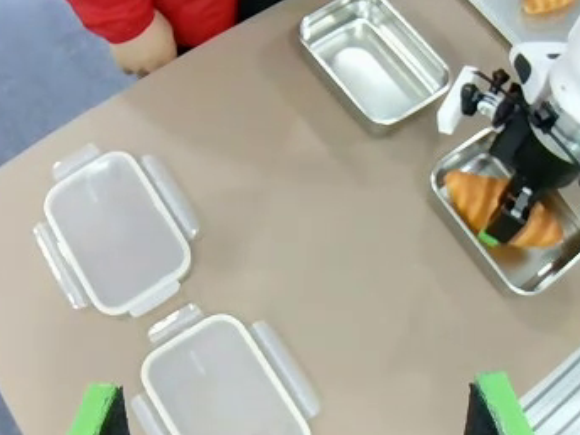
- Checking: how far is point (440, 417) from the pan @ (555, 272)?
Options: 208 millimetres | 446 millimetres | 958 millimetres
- 208 millimetres
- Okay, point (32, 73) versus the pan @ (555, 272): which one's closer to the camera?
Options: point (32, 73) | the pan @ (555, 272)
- the pan @ (555, 272)
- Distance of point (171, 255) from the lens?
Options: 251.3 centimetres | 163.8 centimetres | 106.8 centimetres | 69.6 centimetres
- 69.6 centimetres
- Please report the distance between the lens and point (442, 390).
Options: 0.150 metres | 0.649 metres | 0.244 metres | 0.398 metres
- 0.649 metres
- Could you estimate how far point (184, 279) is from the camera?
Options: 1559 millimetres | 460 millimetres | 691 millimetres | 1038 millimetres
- 691 millimetres
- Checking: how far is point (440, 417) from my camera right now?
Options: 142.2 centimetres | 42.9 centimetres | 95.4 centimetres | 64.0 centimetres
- 64.0 centimetres
